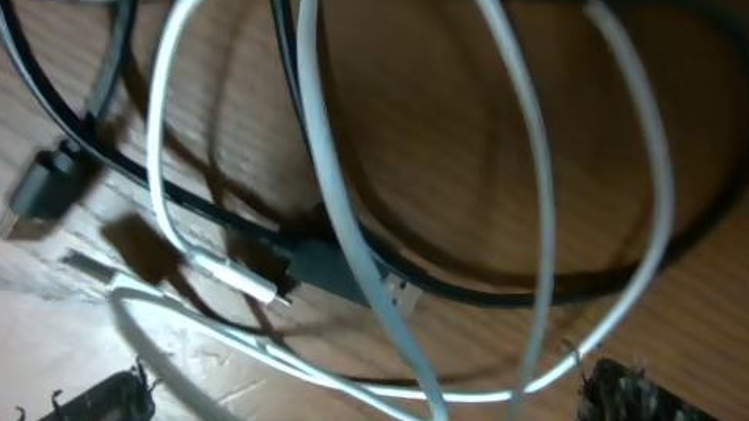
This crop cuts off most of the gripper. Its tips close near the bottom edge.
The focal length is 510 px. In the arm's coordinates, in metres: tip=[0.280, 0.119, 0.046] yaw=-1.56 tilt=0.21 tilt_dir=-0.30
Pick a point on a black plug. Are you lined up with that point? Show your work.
Black plug: at (54, 181)
Going straight down, the gripper lands at: (339, 303)
Error right in the image ≈ -0.079 m
Error up in the image ≈ 0.038 m
Image right, in the arm's axes = (cos(yaw), sin(yaw)) = (cos(-1.56), sin(-1.56)) = (0.011, -1.000)
Image up, in the arm's axes = (-sin(yaw), cos(yaw)) = (1.000, 0.011)
Move = error right × image right + error up × image up = -0.079 × (0.011, -1.000) + 0.038 × (1.000, 0.011) = (0.037, 0.079) m
Target = tip + move = (0.280, 0.119) + (0.037, 0.079) = (0.317, 0.198) m
Length of the move = √(0.037² + 0.079²) = 0.087 m
Lined up (within 0.02 m)? 0.087 ≥ 0.02, so no
